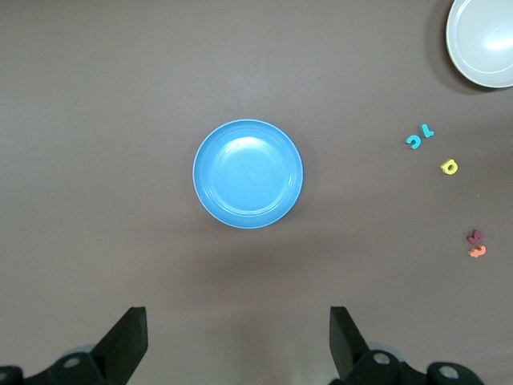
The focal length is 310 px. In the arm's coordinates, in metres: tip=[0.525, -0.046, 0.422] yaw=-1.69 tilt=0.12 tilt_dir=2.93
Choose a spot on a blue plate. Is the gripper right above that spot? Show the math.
Blue plate: pixel (248, 172)
Going straight down, the gripper lands at: (255, 183)
Offset right in the image ≈ -0.011 m
Offset up in the image ≈ 0.019 m
Image right, in the arm's axes = (cos(yaw), sin(yaw)) = (cos(-1.69), sin(-1.69)) = (-0.119, -0.993)
Image up, in the arm's axes = (-sin(yaw), cos(yaw)) = (0.993, -0.119)
Move = offset right × image right + offset up × image up = -0.011 × (-0.119, -0.993) + 0.019 × (0.993, -0.119) = (0.020, 0.009) m
New position = tip + move = (0.525, -0.046) + (0.020, 0.009) = (0.545, -0.037) m
Length of the move = √(0.020² + 0.009²) = 0.022 m
Lined up (within 0.02 m)? 0.022 ≥ 0.02, so no
